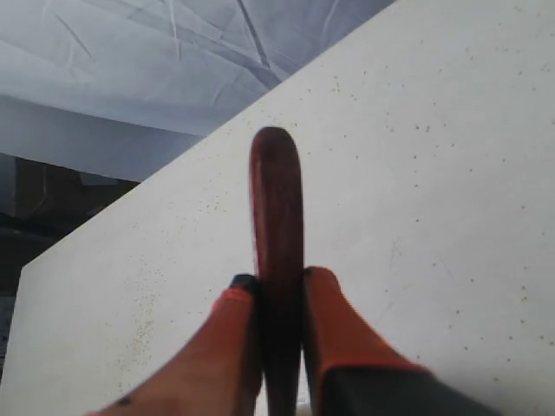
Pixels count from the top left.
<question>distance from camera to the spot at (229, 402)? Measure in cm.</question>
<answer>6.2</answer>
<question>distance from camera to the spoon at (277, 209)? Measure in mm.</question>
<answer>104</answer>
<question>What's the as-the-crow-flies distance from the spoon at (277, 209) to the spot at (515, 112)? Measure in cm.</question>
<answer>20.3</answer>
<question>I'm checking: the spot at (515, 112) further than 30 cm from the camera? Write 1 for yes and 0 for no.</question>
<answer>0</answer>
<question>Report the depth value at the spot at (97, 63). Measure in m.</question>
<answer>0.533</answer>
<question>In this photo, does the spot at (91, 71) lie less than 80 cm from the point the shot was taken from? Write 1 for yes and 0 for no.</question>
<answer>1</answer>
